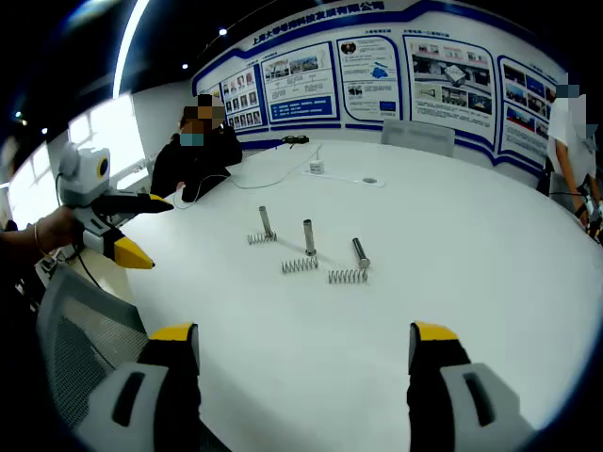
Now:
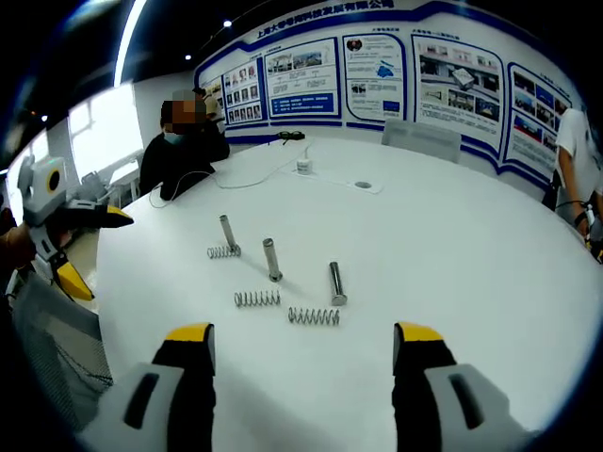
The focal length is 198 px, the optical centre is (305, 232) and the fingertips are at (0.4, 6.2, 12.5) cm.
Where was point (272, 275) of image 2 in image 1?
[308, 250]
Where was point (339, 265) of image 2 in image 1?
[359, 241]
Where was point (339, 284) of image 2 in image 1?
[362, 253]
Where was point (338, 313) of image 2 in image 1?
[366, 271]
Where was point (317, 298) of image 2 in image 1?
[346, 263]
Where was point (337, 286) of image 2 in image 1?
[361, 255]
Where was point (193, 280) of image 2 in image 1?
[237, 262]
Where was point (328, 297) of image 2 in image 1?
[355, 262]
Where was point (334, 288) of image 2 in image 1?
[358, 256]
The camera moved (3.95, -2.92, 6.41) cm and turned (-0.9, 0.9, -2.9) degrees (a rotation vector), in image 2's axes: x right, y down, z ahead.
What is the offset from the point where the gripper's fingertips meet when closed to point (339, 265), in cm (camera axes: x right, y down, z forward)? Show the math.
In image 1: (359, 241)
Lens distortion: small
Without the rotation = (359, 241) rotated by (0.9, -0.9, 2.9) degrees = (355, 240)
Parallax in y = 240 - 265 = -25 px
Pixels from centre = 240 - 232 = 8 px
Depth = (focal length × move down - pixels from centre × move ahead) / parallax = (198 × (-2.92) - 8 × 6.41) / (-25) = (-578.16 - 51.28) / (-25) = -629.44 / (-25) = 25.2 cm
Right of the camera = (x - centre x) × depth / focal length = (339 - 305) × 25.2 / 198 = 4.3 cm
Down from the camera = (y - centre y) × depth / focal length = (265 - 232) × 25.2 / 198 = 4.2 cm
Offset = (right, down, depth) - fingertips = (4.3, 4.2, 25.2) - (0.4, 6.2, 12.5) = (3.9, -2.0, 12.7) cm
Would the fingertips close on that exact spot? no
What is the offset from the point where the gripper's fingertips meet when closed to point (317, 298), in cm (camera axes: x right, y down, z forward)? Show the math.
In image 1: (346, 263)
Lens distortion: small
Without the rotation = (346, 263) rotated by (0.9, -0.9, 2.9) degrees = (341, 262)
Parallax in y = 262 - 298 = -36 px
Pixels from centre = 262 - 232 = 30 px
Depth = (focal length × move down - pixels from centre × move ahead) / parallax = (198 × (-2.92) - 30 × 6.41) / (-36) = (-578.16 - 192.3) / (-36) = -770.46 / (-36) = 21.4 cm
Right of the camera ≈ 1.4 cm
Down from the camera ≈ 7.3 cm
Offset = (right, down, depth) - fingertips = (1.4, 7.3, 21.4) - (0.4, 6.2, 12.5) = (1.0, 1.1, 8.9) cm
Would the fingertips close on that exact spot? no
